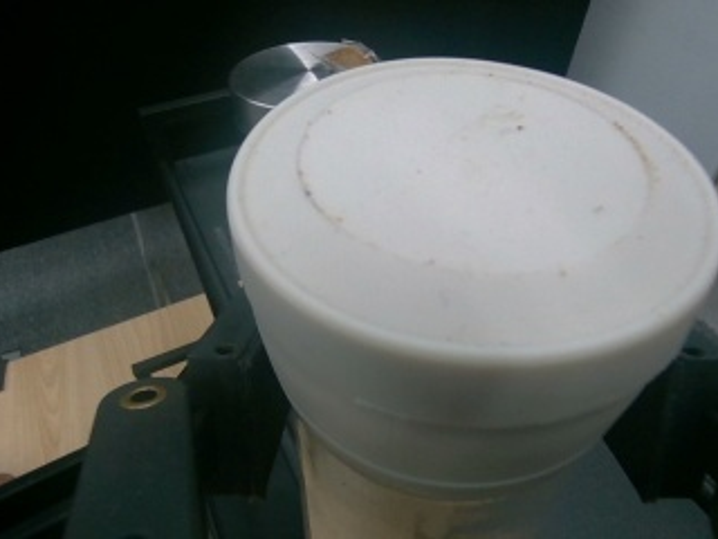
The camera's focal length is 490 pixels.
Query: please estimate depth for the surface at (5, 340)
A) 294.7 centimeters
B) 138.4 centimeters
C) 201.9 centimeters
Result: B) 138.4 centimeters
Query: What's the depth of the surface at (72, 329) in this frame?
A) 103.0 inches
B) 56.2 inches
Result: B) 56.2 inches
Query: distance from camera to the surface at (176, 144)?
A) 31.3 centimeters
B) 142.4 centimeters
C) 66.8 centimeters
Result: A) 31.3 centimeters
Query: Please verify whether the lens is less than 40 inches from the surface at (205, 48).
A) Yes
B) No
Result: B) No
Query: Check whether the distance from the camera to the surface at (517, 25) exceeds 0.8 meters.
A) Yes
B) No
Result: A) Yes
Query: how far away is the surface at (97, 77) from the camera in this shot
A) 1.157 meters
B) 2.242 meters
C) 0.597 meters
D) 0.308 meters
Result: A) 1.157 meters
